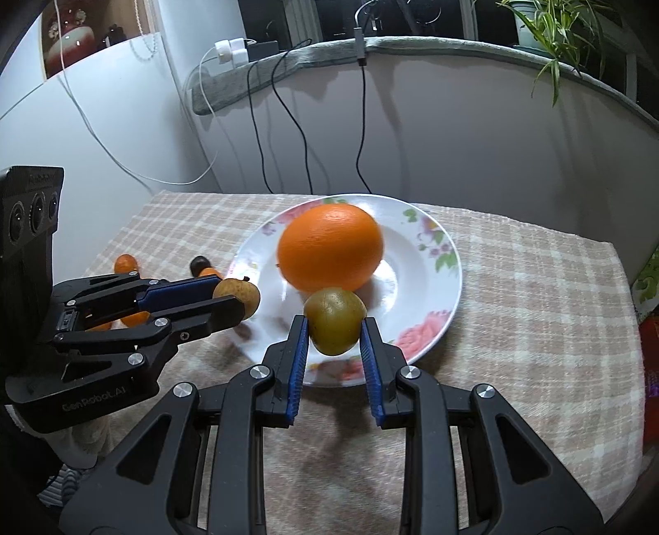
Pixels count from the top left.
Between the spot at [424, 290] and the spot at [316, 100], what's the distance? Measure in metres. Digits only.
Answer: 0.381
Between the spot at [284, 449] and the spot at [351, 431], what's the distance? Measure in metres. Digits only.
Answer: 0.043
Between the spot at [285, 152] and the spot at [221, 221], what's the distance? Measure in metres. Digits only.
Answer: 0.252
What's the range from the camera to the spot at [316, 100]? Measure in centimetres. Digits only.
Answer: 38.2
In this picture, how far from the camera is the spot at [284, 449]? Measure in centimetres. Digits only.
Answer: 12.2
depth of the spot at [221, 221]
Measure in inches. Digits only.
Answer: 12.4
